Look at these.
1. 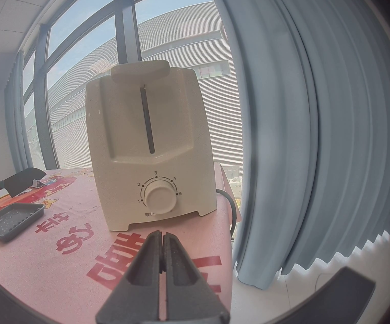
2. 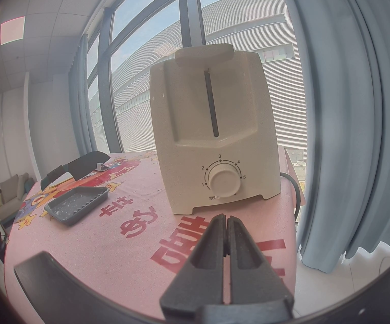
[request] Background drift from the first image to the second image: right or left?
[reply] right
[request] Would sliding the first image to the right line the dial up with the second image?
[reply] yes
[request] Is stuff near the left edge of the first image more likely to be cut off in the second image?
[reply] no
